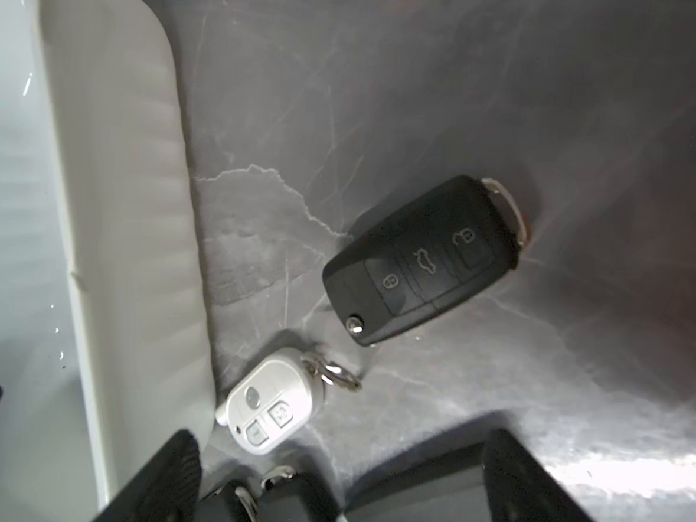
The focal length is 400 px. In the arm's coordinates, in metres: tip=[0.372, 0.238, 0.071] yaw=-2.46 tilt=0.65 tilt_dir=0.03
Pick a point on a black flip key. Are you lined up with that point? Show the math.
Black flip key: pixel (424, 261)
Where the gripper would land, going straight down: (413, 360)
Gap right in the image ≈ 0.009 m
Gap up in the image ≈ 0.038 m
Image right, in the arm's axes = (cos(yaw), sin(yaw)) = (cos(-2.46), sin(-2.46)) = (-0.777, -0.630)
Image up, in the arm's axes = (-sin(yaw), cos(yaw)) = (0.630, -0.777)
Move = gap right × image right + gap up × image up = 0.009 × (-0.777, -0.630) + 0.038 × (0.630, -0.777) = (0.017, -0.035) m
Goal = tip + move = (0.372, 0.238) + (0.017, -0.035) = (0.389, 0.203) m
Length of the move = √(0.017² + (-0.035)²) = 0.039 m
Lined up (within 0.02 m)? 0.039 ≥ 0.02, so no
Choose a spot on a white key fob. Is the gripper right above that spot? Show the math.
White key fob: pixel (272, 403)
Where the gripper would land, going straight down: (413, 360)
Gap right in the image ≈ -0.054 m
Gap up in the image ≈ -0.024 m
Image right, in the arm's axes = (cos(yaw), sin(yaw)) = (cos(-2.46), sin(-2.46)) = (-0.777, -0.630)
Image up, in the arm's axes = (-sin(yaw), cos(yaw)) = (0.630, -0.777)
Move = gap right × image right + gap up × image up = -0.054 × (-0.777, -0.630) + (-0.024) × (0.630, -0.777) = (0.027, 0.053) m
Goal = tip + move = (0.372, 0.238) + (0.027, 0.053) = (0.399, 0.291) m
Length of the move = √(0.027² + 0.053²) = 0.059 m
Lined up (within 0.02 m)? 0.059 ≥ 0.02, so no
